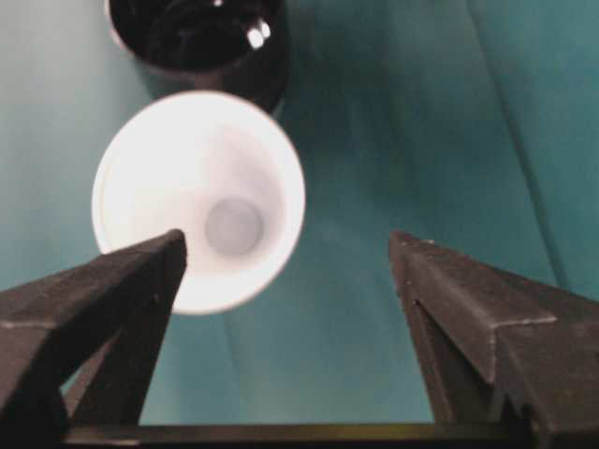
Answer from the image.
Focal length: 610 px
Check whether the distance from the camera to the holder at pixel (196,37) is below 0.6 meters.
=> yep
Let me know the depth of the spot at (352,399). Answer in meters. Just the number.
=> 0.280
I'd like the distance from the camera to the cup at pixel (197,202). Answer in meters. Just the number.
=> 0.289
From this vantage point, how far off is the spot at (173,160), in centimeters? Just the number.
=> 25.9
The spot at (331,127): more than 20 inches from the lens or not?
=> nope
